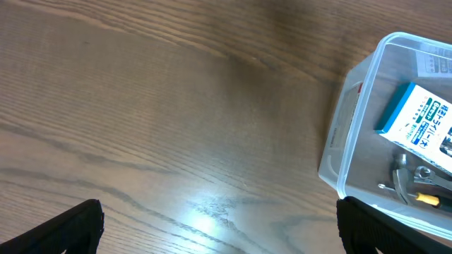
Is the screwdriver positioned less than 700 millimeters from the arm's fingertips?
Yes
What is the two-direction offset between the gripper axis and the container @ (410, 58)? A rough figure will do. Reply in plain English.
Correction is 214 millimeters right and 28 millimeters up.
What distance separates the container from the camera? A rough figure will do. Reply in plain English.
It's about 265 millimeters away.
